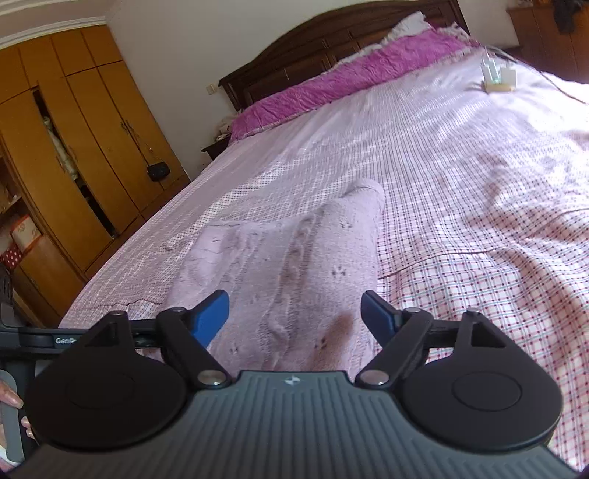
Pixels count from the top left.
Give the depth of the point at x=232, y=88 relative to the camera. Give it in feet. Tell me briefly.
Somewhere near 7.4 feet.
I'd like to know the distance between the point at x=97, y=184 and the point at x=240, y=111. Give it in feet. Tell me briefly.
Best guess: 4.8 feet.
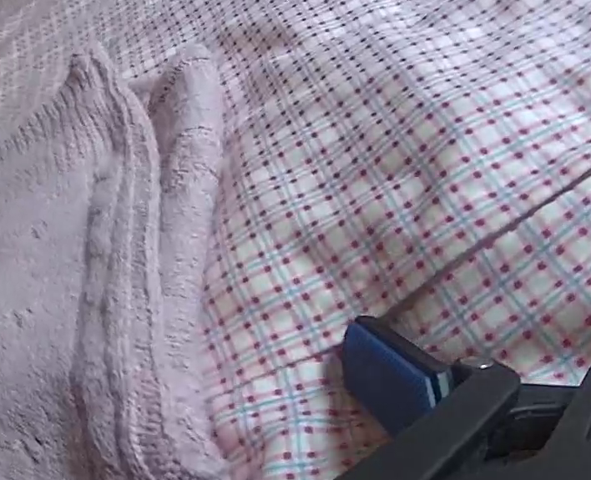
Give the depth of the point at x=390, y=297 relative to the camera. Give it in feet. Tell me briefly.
Somewhere near 0.6 feet.
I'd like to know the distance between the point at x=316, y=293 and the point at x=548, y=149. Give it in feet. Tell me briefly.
Best guess: 0.3 feet.
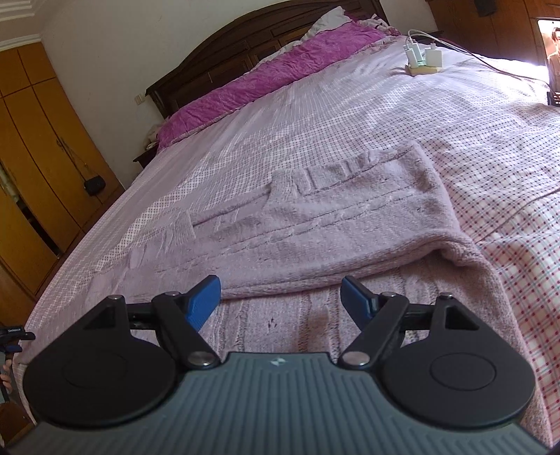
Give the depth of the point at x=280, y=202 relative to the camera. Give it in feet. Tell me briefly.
Somewhere near 1.1 feet.
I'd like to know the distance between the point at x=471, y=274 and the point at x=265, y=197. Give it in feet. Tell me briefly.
Best guess: 1.0 feet.
